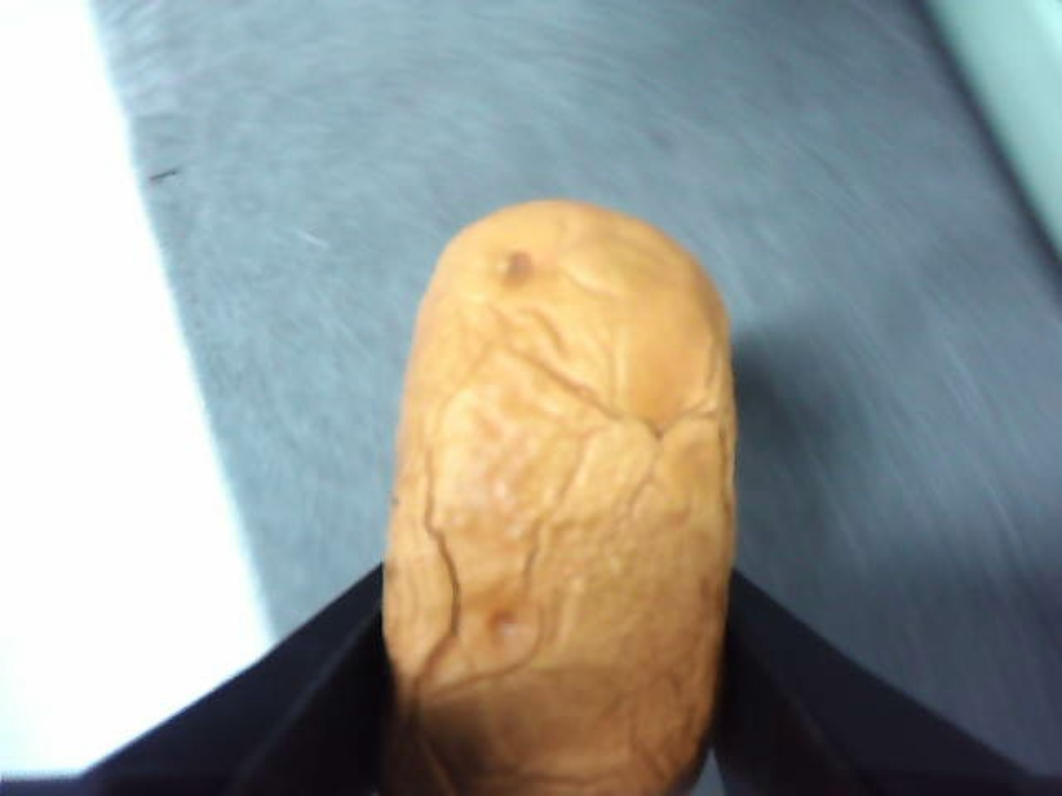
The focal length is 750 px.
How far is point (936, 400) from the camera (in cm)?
18.5
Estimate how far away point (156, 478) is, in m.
0.201
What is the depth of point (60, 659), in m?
0.195
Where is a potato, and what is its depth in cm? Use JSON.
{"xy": [561, 539], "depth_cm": 8.4}
